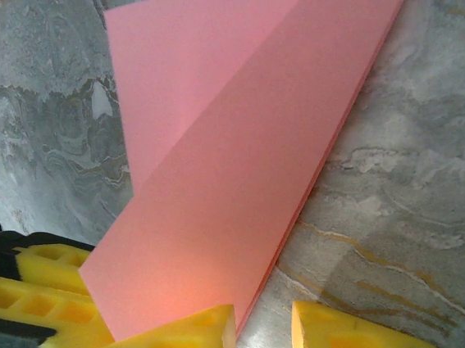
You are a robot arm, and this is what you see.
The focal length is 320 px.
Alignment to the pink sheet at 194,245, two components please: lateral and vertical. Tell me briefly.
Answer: Roughly 22 mm left and 14 mm up.
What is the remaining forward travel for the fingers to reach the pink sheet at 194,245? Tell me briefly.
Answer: Close to 17 mm.
